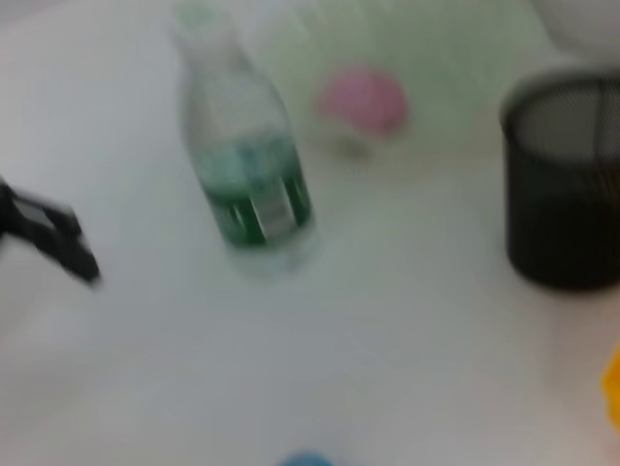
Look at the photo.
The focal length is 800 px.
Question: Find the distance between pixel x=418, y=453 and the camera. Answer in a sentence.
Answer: In this image, the depth of pixel x=418, y=453 is roughly 39.1cm.

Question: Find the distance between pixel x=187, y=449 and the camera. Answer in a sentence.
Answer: In this image, the depth of pixel x=187, y=449 is roughly 42.0cm.

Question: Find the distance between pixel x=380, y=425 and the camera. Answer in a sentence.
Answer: In this image, the depth of pixel x=380, y=425 is roughly 40.7cm.

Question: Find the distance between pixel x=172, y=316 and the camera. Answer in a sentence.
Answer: In this image, the depth of pixel x=172, y=316 is roughly 49.4cm.

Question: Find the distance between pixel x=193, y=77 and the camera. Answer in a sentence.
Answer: In this image, the depth of pixel x=193, y=77 is roughly 41.8cm.

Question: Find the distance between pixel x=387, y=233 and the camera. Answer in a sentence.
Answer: In this image, the depth of pixel x=387, y=233 is roughly 51.1cm.

